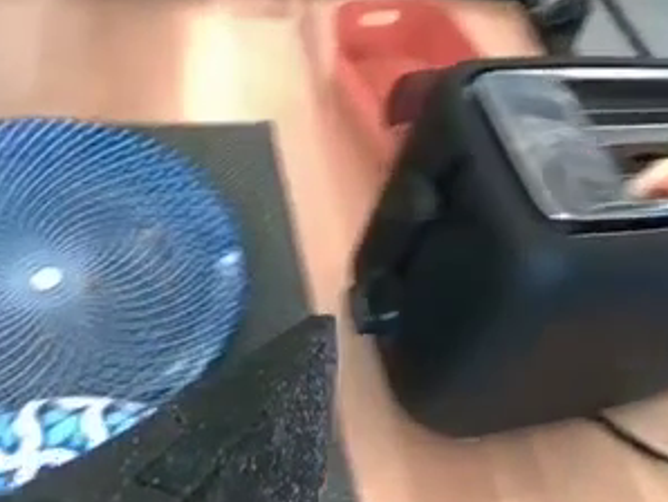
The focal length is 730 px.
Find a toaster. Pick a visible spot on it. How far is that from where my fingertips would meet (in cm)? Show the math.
Where the fingertips would meet: at (504, 354), depth ≈ 10.9 cm
Toaster: at (615, 258), depth ≈ 30.5 cm
Forward = object depth - fingertip depth = 30.5 - 10.9 = 19.6 cm
Right of the fingertips ≈ 6.5 cm
Down from the fingertips ≈ -0.7 cm
Straight-line distance = √(forward² + right² + down²) = √(19.6² + 6.5² + (-0.7)²) = 20.7 cm
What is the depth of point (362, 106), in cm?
53.5
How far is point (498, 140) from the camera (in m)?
0.322
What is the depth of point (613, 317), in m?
0.337
